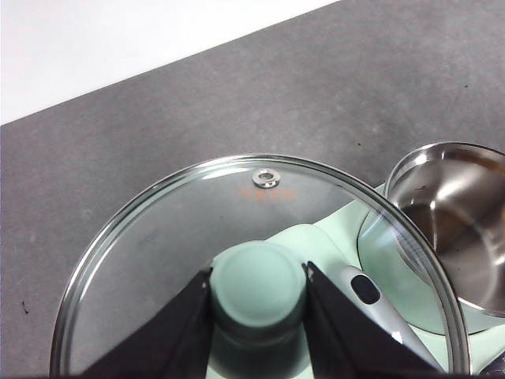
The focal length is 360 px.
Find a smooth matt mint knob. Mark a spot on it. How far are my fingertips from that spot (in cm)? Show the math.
Where the fingertips would meet: pixel (261, 276), depth ≈ 12.3 cm
Smooth matt mint knob: pixel (258, 276), depth ≈ 10.5 cm
Forward = object depth - fingertip depth = 10.5 - 12.3 = -1.8 cm
Right of the fingertips ≈ -0.1 cm
Down from the fingertips ≈ -0.4 cm
Distance = √(forward² + right² + down²) = √((-1.8)² + (-0.1)² + (-0.4)²) = 1.8 cm
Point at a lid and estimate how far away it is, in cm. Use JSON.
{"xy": [158, 241], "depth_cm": 15.8}
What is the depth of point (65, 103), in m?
0.539
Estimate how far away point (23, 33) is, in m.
0.428
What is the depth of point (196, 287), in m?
0.103
